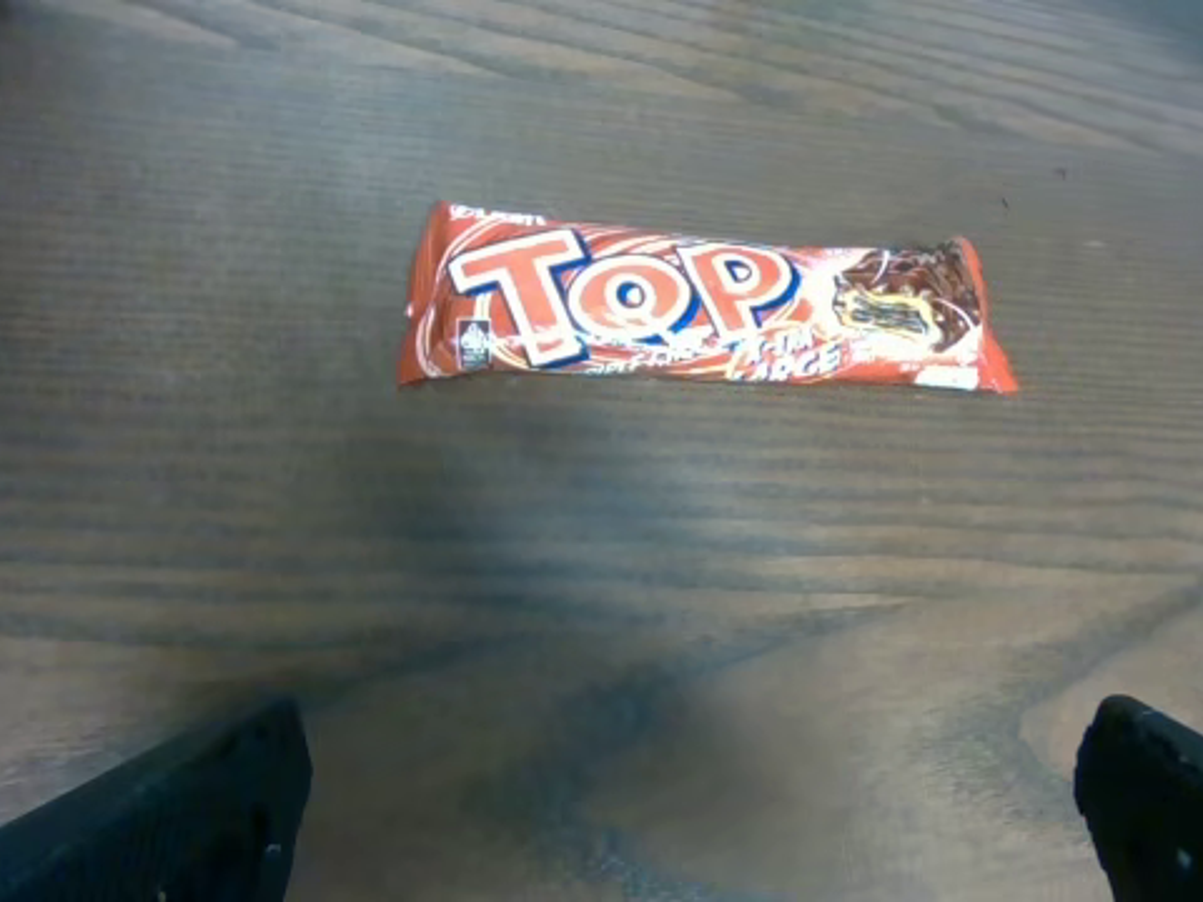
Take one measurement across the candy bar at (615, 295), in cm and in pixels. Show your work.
True size ≈ 17.0 cm
Edges: (408, 292), (987, 302)
Apparent size = √((987 - 408)² + (302 - 292)²) = 579 px
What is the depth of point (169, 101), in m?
0.224
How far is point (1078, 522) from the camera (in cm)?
24.1
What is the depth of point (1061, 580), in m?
0.230
